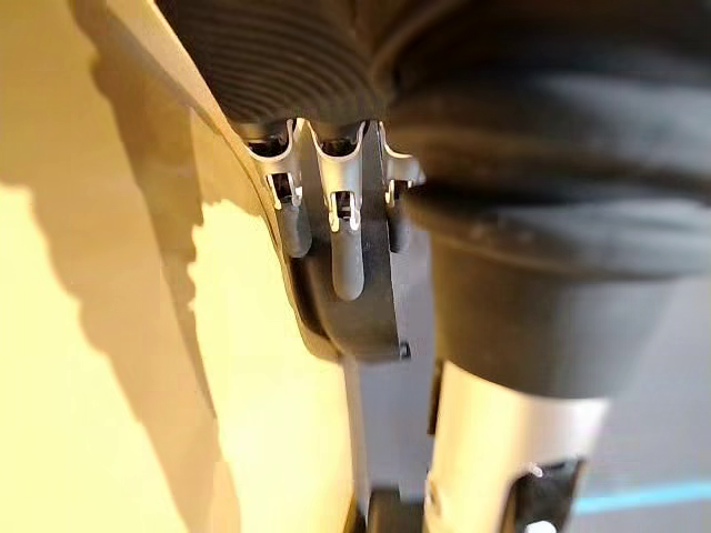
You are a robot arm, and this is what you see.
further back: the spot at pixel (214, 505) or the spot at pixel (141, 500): The spot at pixel (214, 505)
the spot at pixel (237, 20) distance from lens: 62 mm
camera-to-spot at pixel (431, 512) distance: 73 mm
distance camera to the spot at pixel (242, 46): 67 mm
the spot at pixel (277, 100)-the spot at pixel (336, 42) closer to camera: The spot at pixel (336, 42)
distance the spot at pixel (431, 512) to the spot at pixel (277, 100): 101 mm
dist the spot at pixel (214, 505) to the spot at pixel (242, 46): 119 mm
